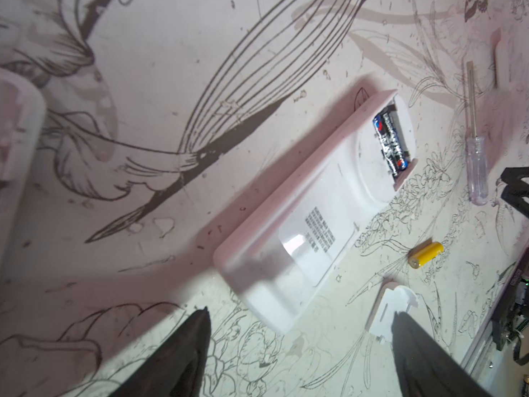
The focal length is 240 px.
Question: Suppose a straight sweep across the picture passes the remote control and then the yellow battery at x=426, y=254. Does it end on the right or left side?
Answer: right

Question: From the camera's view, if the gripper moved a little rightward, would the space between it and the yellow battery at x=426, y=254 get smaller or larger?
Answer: smaller

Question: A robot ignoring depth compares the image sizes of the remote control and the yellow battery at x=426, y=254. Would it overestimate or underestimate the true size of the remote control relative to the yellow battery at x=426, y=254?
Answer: overestimate

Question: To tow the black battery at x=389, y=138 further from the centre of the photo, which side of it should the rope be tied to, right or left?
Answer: right

